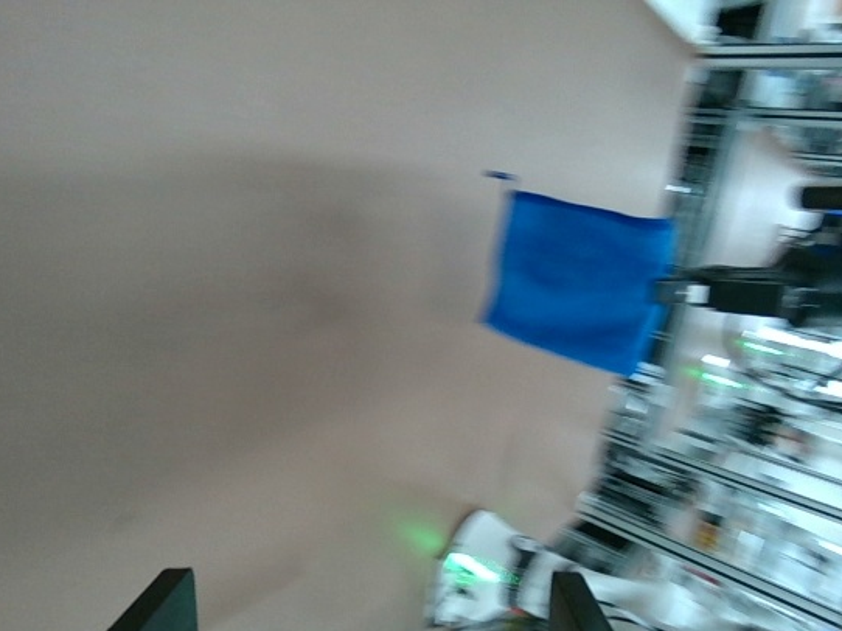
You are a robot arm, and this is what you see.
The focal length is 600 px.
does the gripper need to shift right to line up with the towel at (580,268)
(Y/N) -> Y.
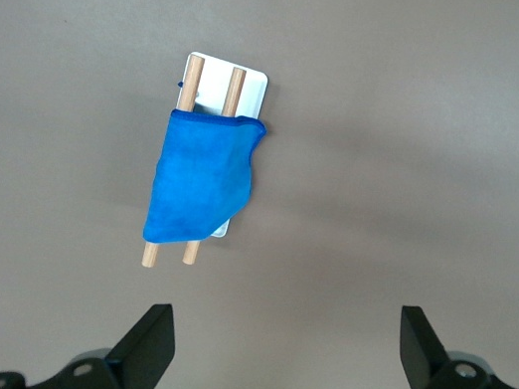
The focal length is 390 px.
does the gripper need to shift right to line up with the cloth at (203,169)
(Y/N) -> N.
